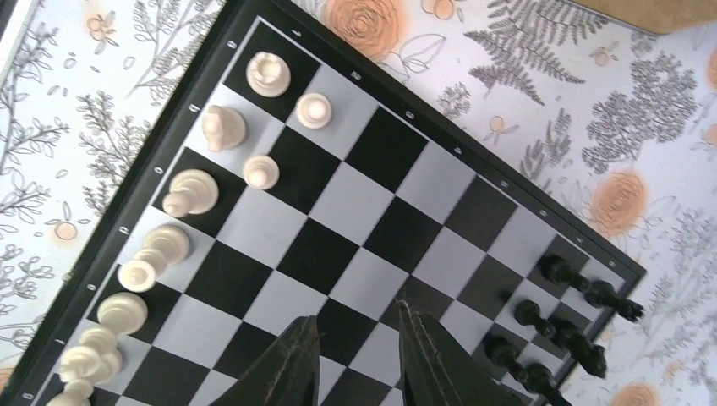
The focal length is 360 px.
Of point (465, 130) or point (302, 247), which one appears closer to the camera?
point (302, 247)

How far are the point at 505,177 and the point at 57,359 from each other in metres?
0.238

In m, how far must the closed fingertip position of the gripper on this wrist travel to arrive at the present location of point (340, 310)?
0.100

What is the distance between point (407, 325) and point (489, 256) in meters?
0.130

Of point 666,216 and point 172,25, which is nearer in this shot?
point 172,25

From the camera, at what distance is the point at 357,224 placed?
0.183 m

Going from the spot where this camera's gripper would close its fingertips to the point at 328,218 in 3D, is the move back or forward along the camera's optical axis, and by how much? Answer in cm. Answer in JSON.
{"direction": "forward", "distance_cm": 8.4}

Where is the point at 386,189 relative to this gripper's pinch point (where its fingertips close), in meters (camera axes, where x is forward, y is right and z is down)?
(0.087, 0.011, -0.042)

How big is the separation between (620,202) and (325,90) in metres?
0.201

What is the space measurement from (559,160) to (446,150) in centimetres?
8.2

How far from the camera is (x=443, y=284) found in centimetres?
20.1

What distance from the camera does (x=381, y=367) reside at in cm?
20.5

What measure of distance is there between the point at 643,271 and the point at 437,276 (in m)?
0.141

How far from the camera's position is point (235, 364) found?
0.615 feet

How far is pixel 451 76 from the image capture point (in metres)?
0.192

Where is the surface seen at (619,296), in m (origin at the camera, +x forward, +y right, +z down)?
(0.209, 0.151, 0.053)

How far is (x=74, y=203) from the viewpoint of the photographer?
0.171 m

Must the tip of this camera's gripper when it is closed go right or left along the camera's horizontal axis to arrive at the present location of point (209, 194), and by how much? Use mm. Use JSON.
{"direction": "left", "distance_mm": 68}

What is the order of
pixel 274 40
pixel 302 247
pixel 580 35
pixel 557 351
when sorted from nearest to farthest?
1. pixel 274 40
2. pixel 302 247
3. pixel 580 35
4. pixel 557 351

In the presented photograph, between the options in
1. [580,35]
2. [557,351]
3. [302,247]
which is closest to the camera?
[302,247]

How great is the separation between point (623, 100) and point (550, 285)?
0.119 metres

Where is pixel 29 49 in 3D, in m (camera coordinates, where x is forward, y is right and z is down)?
(0.154, -0.141, -0.067)

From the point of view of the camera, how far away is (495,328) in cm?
21.5

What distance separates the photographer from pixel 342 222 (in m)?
0.181

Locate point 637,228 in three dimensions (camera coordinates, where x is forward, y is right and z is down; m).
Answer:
(0.239, 0.184, 0.015)

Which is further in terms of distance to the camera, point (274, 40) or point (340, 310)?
point (340, 310)

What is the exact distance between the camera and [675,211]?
241 mm
